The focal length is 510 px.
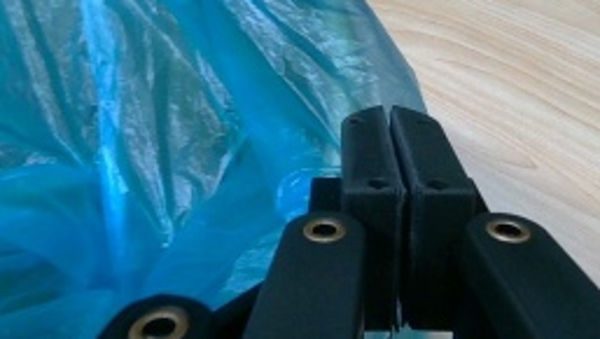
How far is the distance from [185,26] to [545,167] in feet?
0.776

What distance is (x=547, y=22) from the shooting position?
37.6 centimetres

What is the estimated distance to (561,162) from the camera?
1.023 feet

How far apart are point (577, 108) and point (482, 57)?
0.079m

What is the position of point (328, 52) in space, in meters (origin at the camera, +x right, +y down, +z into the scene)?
(0.010, -0.042, 0.181)

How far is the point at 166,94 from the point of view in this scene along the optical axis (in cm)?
20.1

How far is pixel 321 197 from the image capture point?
92mm

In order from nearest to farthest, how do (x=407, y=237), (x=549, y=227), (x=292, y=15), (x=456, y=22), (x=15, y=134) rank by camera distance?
(x=407, y=237) < (x=292, y=15) < (x=15, y=134) < (x=549, y=227) < (x=456, y=22)

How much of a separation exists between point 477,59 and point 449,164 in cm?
31.6

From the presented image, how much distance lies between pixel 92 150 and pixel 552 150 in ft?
0.884

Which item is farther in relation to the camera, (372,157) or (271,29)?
(271,29)

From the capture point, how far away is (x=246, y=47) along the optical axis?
19.1cm

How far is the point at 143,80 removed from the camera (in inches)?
7.96

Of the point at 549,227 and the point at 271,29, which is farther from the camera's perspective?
the point at 549,227

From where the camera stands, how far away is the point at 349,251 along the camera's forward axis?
0.070 m

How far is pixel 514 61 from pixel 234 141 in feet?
0.851

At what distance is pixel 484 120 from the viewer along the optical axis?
1.123 ft

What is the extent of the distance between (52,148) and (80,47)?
42mm

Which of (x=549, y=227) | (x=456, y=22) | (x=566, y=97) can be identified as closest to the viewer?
(x=549, y=227)

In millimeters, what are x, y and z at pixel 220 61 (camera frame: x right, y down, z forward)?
(-30, -42, 196)

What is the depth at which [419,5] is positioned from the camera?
16.44 inches

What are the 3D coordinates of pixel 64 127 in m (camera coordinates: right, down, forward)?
(-0.094, -0.017, 0.209)

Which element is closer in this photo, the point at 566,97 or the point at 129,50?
the point at 129,50
